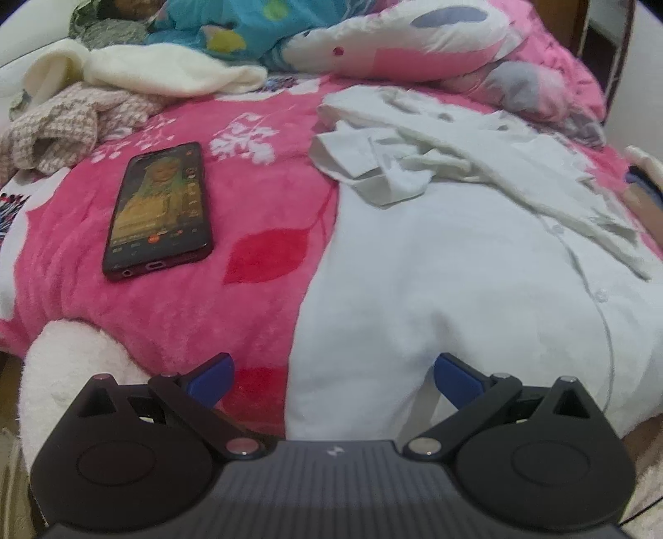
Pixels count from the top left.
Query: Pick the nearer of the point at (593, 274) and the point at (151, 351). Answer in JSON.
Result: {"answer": "point at (151, 351)"}
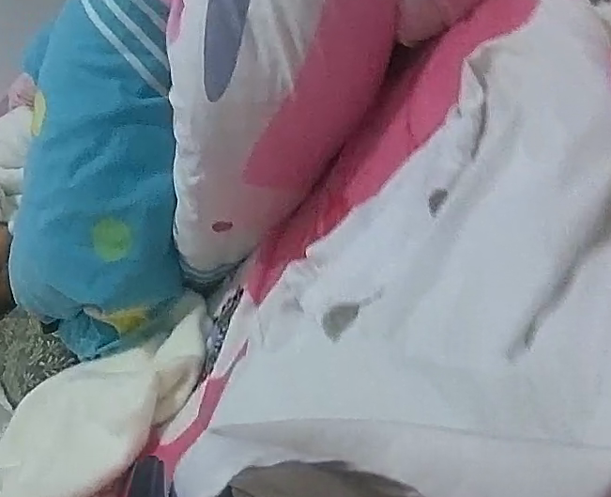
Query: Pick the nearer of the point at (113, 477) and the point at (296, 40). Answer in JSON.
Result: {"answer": "point at (296, 40)"}
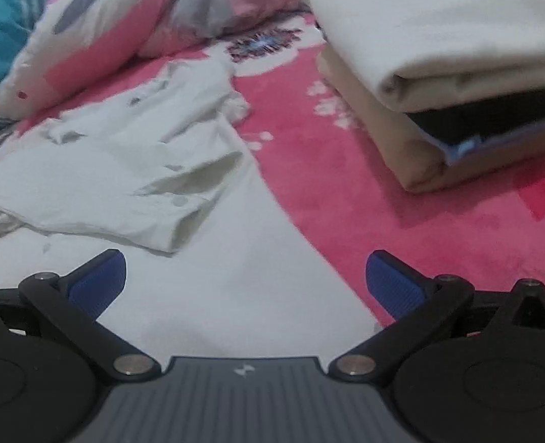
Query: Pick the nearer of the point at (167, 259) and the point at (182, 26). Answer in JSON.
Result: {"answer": "point at (167, 259)"}
